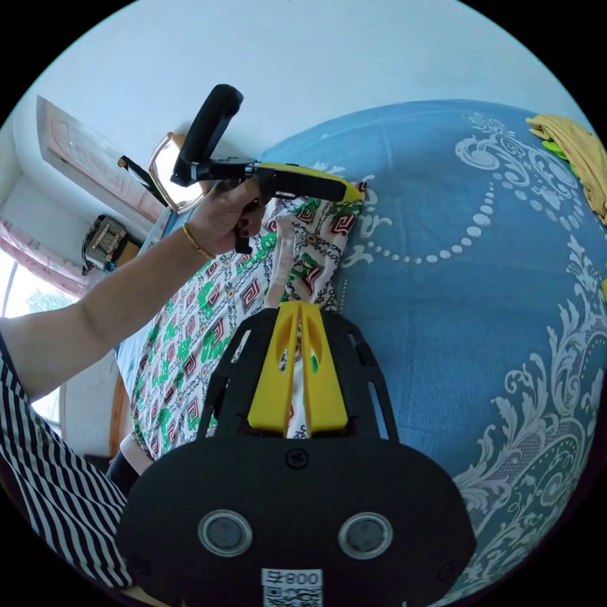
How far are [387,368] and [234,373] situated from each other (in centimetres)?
14.3

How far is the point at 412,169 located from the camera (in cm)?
23.9

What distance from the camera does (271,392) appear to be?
6.8 centimetres

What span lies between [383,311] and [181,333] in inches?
16.65

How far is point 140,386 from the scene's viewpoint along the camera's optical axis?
43.3 cm

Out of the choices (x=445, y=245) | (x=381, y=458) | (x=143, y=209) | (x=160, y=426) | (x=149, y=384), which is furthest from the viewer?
(x=143, y=209)

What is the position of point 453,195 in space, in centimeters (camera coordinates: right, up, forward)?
(19.6, 14.1, 18.8)

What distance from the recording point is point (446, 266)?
0.552 ft

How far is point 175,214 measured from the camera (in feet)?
3.213

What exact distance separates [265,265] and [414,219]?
234 mm

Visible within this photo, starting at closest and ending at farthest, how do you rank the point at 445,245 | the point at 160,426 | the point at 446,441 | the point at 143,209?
the point at 446,441, the point at 445,245, the point at 160,426, the point at 143,209

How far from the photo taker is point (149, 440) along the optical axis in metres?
0.308

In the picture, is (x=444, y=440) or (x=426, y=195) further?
(x=426, y=195)

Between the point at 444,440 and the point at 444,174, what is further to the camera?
the point at 444,174

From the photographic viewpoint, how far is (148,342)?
19.11 inches

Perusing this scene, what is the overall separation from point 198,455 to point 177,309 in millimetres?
526

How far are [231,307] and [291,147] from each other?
21.41 inches

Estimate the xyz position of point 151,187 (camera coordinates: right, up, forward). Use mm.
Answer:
(-1049, 821, 959)

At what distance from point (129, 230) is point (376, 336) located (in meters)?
2.848

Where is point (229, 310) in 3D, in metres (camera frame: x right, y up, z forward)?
(-0.129, -0.011, 0.325)

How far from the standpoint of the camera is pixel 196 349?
0.335m

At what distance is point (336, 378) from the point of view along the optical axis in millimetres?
74

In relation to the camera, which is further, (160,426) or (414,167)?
(160,426)
